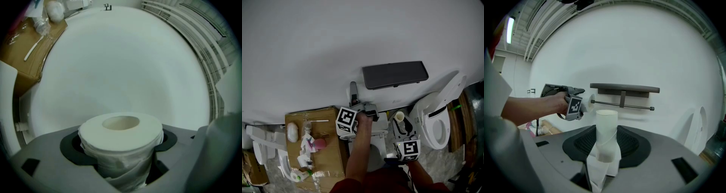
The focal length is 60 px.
Kindly provide the distance between the point at column 168, row 79 and the point at column 166, row 81. Answer in inches. Just the number.
=> 1.1
Find the depth of the point at column 147, row 45. Answer in inches. Just the number.
=> 9.2
Estimate the true distance between the point at column 161, row 65 and the point at column 160, row 48. Answer in inches. Just the number.
=> 5.3
How far does the camera sit from the point at column 167, row 73 in inches? Just the number.
=> 9.5
I'd like the distance from the camera to the point at column 168, row 79. Answer in inches. Just the number.
=> 9.4
